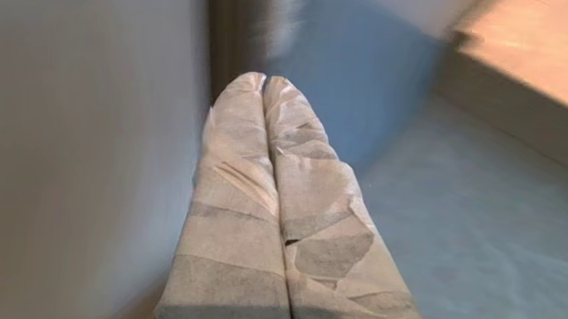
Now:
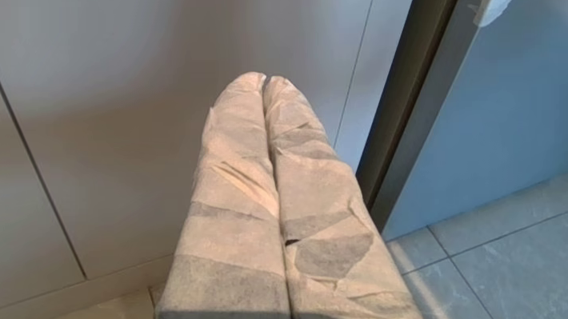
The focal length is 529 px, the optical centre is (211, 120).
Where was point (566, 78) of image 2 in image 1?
[369, 67]
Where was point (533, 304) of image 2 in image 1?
[404, 273]
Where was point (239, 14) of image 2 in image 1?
out of view
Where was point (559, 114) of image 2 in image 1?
[373, 96]
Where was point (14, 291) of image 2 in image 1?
out of view
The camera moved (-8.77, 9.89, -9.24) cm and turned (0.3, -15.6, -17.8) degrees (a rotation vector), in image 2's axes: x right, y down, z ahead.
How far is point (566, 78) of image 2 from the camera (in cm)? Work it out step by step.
Match in image 1: (369, 67)
Lens distortion: small
With the camera's turn undone = (369, 67) rotated by (-0.3, 15.6, 17.8) degrees = (552, 145)
Shift in y = 145 - 78 = 67 px
Pixels from centre = 145 - 120 = 25 px
Depth = (focal length * move down - pixels from centre * move ahead) / shift = (529 * 9.89 - 25 * (-9.24)) / 67 = (5231.81 - (-231)) / 67 = 5462.81 / 67 = 81.5 cm
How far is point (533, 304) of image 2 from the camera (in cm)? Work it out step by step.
Match in image 1: (404, 273)
Lens distortion: small
With the camera's turn undone = (404, 273) rotated by (-0.3, 15.6, 17.8) degrees = (519, 381)
Shift in y = 381 - 304 = 77 px
Pixels from centre = 381 - 120 = 261 px
Depth = (focal length * move down - pixels from centre * move ahead) / shift = (529 * 9.89 - 261 * (-9.24)) / 77 = (5231.81 - (-2411.64)) / 77 = 7643.45 / 77 = 99.3 cm
